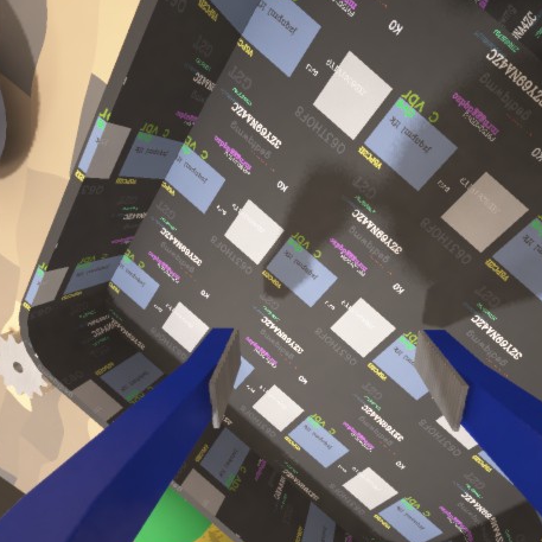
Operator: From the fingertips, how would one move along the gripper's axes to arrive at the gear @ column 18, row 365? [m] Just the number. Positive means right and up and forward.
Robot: -0.207, -0.060, +0.078
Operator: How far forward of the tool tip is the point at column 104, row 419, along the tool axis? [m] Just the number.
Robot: 0.011
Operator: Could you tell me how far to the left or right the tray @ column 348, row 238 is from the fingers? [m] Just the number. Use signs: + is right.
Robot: +0.010
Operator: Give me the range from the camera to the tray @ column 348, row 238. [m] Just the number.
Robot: 0.140
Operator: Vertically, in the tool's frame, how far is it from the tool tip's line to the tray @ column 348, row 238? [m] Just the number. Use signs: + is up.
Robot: +0.037
